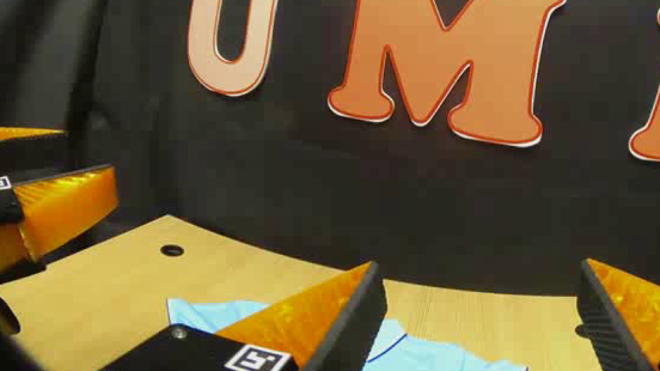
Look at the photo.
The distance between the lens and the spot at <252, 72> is 69.5 centimeters.
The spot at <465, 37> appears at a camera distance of 51.5 centimeters.
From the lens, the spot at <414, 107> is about 58.7 centimeters away.
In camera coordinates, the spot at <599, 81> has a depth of 45.3 centimeters.
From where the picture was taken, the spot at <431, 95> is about 56.9 centimeters away.
